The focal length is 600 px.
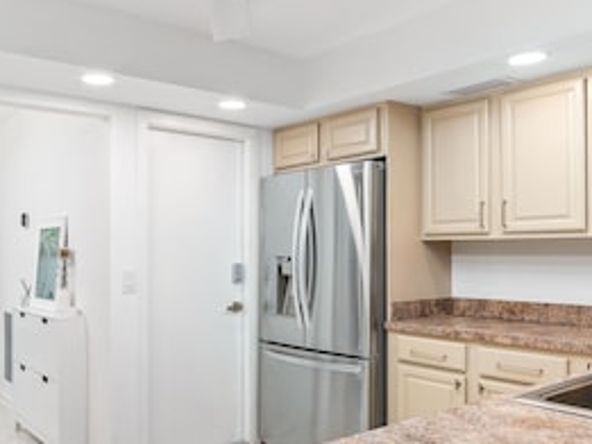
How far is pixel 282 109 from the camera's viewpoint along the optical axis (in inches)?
137

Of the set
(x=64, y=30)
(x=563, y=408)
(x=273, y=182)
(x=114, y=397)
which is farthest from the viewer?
(x=273, y=182)

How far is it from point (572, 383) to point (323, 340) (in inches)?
74.3

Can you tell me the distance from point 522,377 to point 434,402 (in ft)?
1.59

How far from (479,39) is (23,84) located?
83.5 inches

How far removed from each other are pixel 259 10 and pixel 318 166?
1078mm

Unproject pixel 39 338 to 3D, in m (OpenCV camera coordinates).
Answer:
(-1.63, 0.74, 3.60)

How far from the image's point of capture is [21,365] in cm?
386

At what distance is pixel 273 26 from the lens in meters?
3.01

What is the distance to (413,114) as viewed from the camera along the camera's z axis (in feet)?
11.5

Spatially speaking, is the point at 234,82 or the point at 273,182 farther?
the point at 273,182

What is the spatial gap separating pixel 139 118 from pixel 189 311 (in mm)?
1192

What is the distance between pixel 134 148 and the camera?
3301 millimetres

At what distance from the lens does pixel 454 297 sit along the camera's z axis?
3.66 metres

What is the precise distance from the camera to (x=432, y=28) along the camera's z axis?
2919mm

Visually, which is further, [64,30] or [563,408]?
[64,30]

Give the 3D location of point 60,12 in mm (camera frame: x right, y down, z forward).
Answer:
(-1053, -924, 2565)

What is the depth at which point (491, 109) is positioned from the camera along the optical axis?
3.24 metres

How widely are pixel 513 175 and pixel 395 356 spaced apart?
1101 mm

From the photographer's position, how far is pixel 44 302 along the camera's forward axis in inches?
156

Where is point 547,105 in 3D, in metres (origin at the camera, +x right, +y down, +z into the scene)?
(1.18, -0.56, 3.04)

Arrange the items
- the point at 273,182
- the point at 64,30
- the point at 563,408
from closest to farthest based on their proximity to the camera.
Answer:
the point at 563,408, the point at 64,30, the point at 273,182
